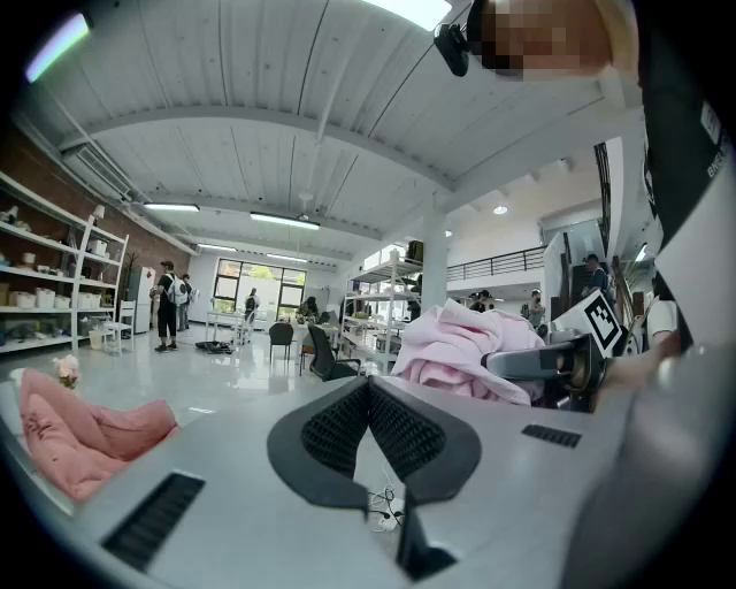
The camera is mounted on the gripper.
**Need the farther of the surface at (x=357, y=238) and the surface at (x=267, y=176) from the camera. Format: JSON**
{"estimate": "surface at (x=357, y=238)"}

**How far into the scene is the surface at (x=303, y=181), counting from the camera in metres? No need to be exact. Format: JSON**
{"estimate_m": 2.5}

**I want to know how far the surface at (x=283, y=186) is from the camera. [metres] No need to be exact. Format: JSON**
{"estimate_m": 2.6}

**Please identify which of the surface at (x=340, y=199) and the surface at (x=290, y=283) is nearest the camera. Format: JSON**
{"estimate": "surface at (x=340, y=199)"}

**Looking at this photo, what's the depth of the surface at (x=529, y=255) in metres? No need to be exact. Format: JSON**
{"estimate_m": 5.5}

